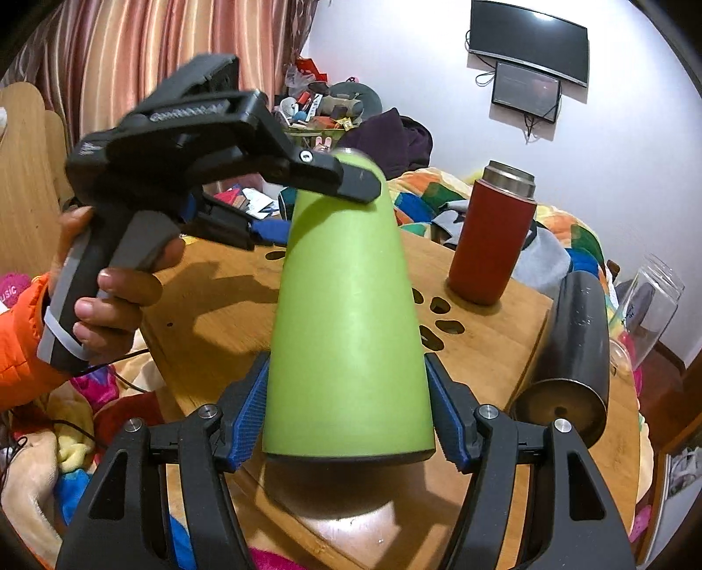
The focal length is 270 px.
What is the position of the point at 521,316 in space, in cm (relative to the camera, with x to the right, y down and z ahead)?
(17.7, 2.5, 23.0)

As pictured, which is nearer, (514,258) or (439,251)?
(514,258)

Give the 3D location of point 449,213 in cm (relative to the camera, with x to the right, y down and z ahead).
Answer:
(22.1, -16.7, 53.2)

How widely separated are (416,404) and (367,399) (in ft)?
0.06

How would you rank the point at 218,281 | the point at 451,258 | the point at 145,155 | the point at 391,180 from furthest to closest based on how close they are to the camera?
1. the point at 391,180
2. the point at 451,258
3. the point at 218,281
4. the point at 145,155

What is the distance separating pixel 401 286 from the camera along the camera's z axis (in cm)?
10.9

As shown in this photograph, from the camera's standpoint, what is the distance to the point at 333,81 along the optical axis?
1.71 m

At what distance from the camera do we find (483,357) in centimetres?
18.3

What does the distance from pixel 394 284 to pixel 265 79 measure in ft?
7.13

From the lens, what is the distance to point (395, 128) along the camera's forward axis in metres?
0.87

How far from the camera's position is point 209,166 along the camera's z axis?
0.10 meters

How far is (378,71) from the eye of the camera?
4.822ft

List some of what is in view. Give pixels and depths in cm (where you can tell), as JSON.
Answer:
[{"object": "red flask", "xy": [492, 237], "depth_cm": 20.0}, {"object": "green cup", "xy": [347, 316], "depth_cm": 9.1}, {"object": "wooden table", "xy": [483, 351], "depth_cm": 18.8}, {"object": "dark steel tumbler", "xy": [571, 351], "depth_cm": 11.2}, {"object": "clear glass", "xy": [654, 303]}]

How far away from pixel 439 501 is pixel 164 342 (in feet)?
0.66

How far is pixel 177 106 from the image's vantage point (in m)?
0.07

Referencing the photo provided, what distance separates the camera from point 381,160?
89.4cm

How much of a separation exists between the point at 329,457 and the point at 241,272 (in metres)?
0.21

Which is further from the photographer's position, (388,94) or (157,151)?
(388,94)
